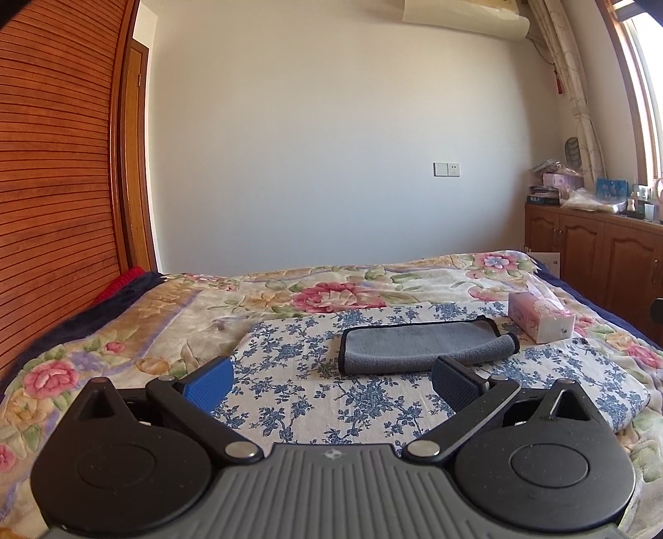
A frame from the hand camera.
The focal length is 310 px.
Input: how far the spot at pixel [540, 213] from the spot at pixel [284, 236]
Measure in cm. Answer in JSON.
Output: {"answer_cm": 158.7}
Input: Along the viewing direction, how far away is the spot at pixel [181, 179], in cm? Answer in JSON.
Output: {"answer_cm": 169.2}
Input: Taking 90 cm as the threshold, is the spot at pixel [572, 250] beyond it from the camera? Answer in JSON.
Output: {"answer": true}
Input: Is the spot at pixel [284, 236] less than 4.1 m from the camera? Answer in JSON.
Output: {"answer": true}
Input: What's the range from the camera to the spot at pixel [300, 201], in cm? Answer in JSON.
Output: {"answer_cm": 174.9}
